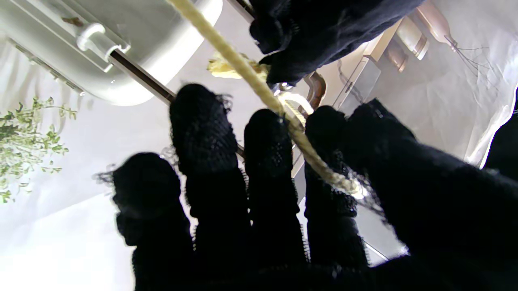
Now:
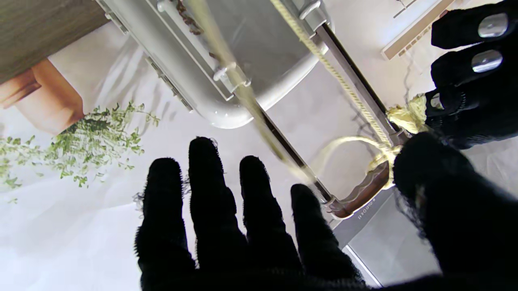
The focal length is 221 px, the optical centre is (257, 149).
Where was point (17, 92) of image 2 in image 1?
out of view
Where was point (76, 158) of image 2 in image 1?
out of view
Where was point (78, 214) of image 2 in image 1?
[12, 231]
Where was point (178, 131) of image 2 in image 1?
[102, 120]
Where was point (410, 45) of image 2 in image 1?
out of view
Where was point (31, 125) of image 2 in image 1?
out of view
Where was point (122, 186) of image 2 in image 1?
[54, 192]
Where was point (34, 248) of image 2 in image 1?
out of view
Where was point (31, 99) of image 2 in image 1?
out of view
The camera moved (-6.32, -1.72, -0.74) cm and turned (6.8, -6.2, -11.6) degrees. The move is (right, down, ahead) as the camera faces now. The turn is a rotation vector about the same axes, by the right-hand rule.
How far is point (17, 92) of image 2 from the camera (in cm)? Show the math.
Match in image 1: out of view, so can't triangulate
Estimated depth: about 35.4 cm
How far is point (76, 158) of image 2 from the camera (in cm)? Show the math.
Match in image 1: out of view, so can't triangulate
Estimated depth: about 37.1 cm
